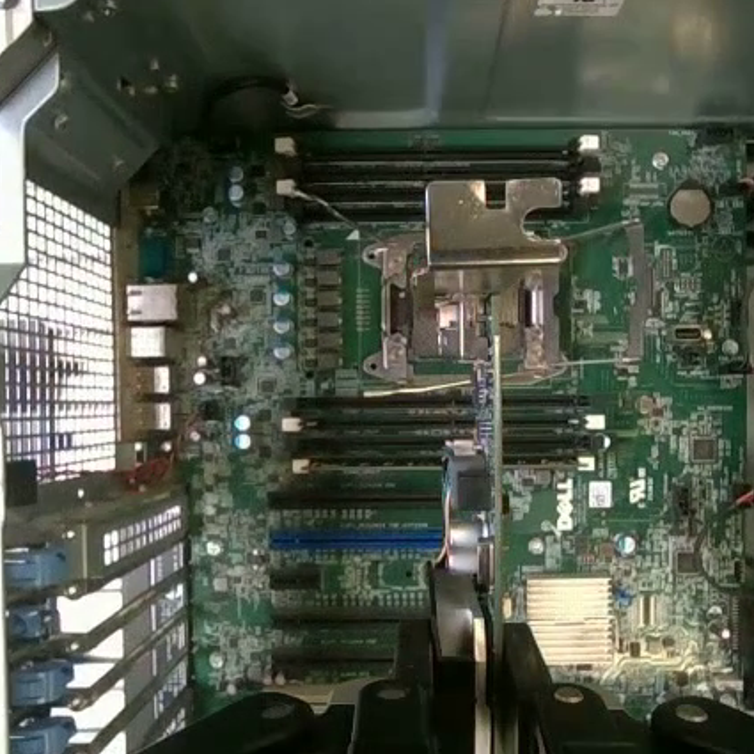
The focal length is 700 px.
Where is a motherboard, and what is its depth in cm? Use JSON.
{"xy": [329, 371], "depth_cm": 35.3}
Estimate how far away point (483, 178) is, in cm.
34.7
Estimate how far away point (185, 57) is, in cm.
28.2
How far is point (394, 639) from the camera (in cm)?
35.6
